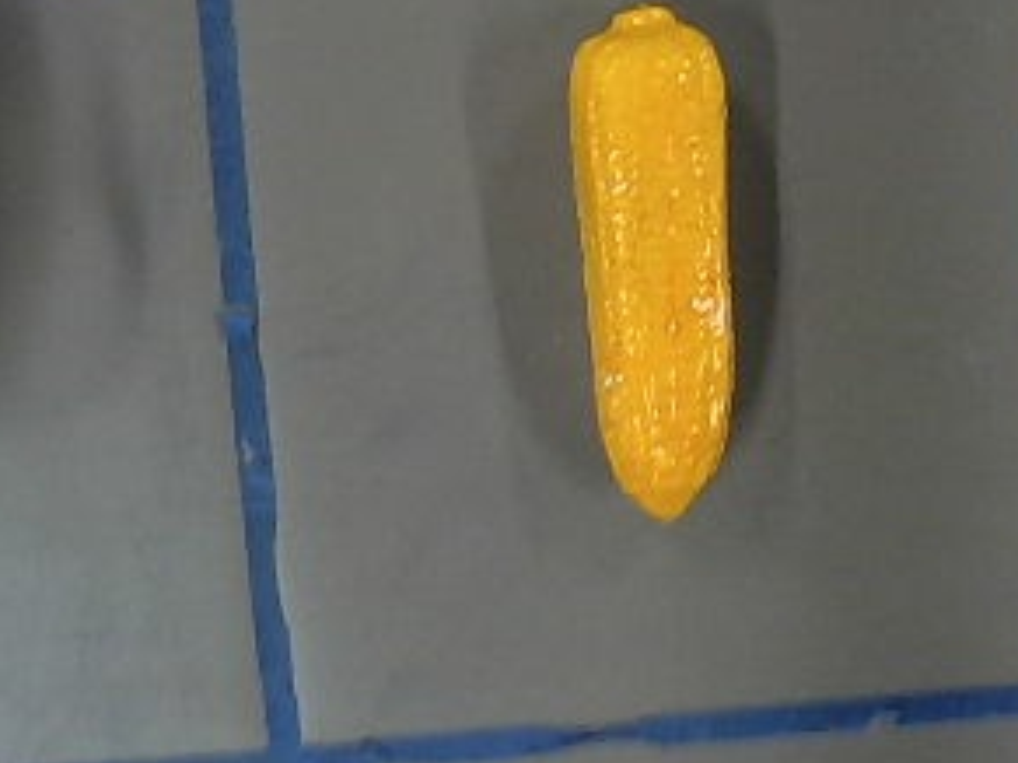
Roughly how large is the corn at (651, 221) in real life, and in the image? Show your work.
Real size ~ 14.0 cm
Edge pixels: (645, 8), (661, 519)
Size in the image = sqrt((661 - 645)**2 + (519 - 8)**2) = 511 px
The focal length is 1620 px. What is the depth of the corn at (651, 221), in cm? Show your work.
Depth = focal length * real size / size in the image = 1620 * 14.0 / 511 = 44.4 cm
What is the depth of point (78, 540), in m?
0.471
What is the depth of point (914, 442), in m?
0.474
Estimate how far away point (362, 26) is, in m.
0.459
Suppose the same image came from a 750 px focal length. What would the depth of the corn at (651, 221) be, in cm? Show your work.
Depth = focal length * real size / size in the image = 750 * 14.0 / 511 = 20.5 cm
